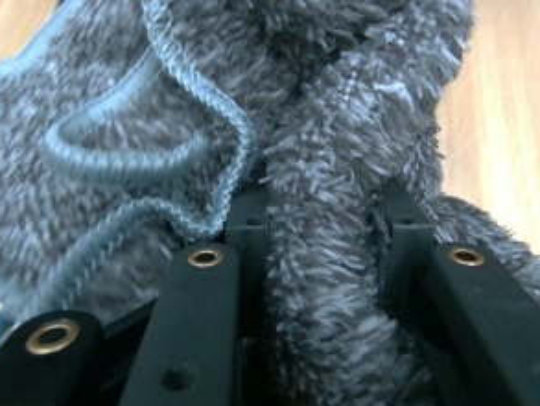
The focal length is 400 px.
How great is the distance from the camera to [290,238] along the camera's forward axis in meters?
0.08

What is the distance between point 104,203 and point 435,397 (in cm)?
8.3

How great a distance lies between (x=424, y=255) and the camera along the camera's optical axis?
79 millimetres

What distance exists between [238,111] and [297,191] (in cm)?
2.8

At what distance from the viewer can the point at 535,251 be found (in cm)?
11.2

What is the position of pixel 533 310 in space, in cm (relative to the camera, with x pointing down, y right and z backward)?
(1.6, 4.0, -5.9)

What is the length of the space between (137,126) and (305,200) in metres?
0.05

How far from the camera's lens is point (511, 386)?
0.152 feet

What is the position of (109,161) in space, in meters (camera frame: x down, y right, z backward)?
(-0.010, -0.039, -0.099)

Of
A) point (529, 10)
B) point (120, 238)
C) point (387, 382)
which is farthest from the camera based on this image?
point (529, 10)

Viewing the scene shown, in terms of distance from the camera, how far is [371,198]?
0.290 feet

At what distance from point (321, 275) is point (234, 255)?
0.057ft

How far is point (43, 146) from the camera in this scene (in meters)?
0.10

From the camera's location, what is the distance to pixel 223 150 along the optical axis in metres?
0.10

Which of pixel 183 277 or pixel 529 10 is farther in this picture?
pixel 529 10

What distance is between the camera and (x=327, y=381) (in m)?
0.07

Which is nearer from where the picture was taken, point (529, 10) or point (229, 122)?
point (229, 122)

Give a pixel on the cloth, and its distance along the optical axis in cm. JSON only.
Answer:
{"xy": [327, 170], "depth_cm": 8.6}
